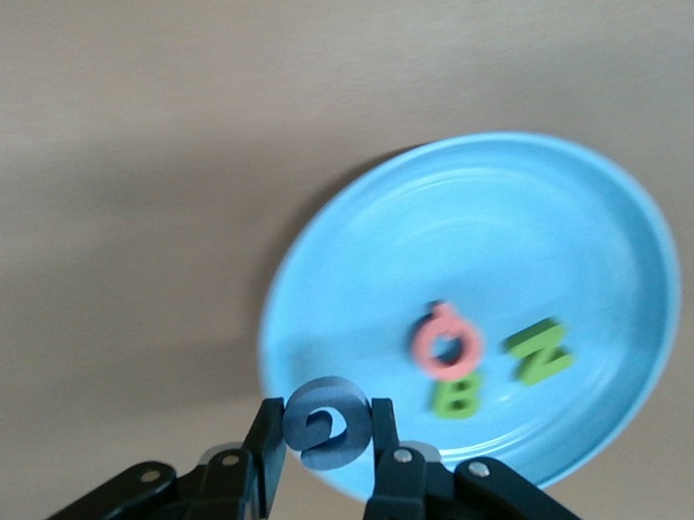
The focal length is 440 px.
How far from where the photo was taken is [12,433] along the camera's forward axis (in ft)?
0.72

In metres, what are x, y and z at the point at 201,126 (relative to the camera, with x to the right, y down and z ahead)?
(-0.061, -0.056, 0.184)

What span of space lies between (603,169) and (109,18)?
0.21 m

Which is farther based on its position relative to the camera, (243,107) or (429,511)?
(243,107)

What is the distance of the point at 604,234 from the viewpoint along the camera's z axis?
20.8 cm

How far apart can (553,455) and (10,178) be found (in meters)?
0.30

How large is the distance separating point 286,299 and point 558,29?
0.17m

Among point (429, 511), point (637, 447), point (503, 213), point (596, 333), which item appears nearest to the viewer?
point (429, 511)

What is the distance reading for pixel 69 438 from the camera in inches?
8.82

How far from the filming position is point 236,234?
0.654 feet

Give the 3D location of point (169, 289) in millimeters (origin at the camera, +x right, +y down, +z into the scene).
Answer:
(-83, 14, 204)

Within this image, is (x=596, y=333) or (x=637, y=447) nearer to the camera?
(x=596, y=333)

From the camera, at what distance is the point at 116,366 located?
0.702 ft

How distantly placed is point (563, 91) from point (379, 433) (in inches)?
6.63

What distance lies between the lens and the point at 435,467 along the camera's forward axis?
119mm

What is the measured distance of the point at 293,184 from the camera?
0.20 meters

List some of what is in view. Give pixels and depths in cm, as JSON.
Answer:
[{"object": "blue plate", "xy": [578, 216], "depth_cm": 20.5}]

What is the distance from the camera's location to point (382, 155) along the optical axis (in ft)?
0.64
